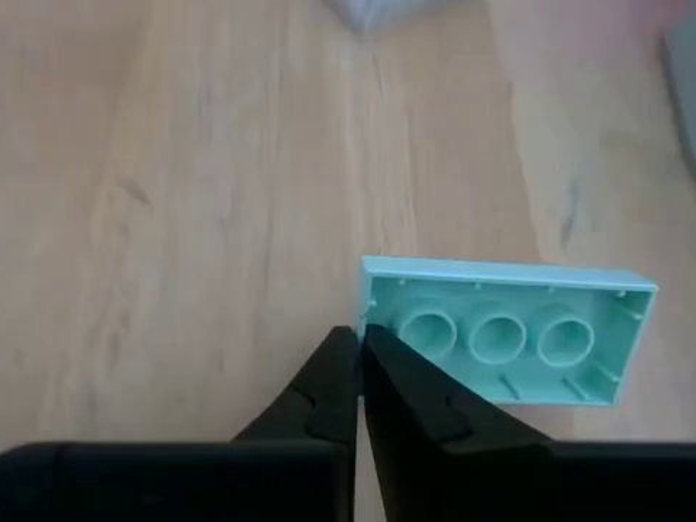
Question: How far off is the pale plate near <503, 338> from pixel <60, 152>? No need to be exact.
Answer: 120 mm

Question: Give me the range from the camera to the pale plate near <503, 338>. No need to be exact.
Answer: 108 mm

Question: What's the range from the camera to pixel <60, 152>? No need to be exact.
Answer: 117 mm

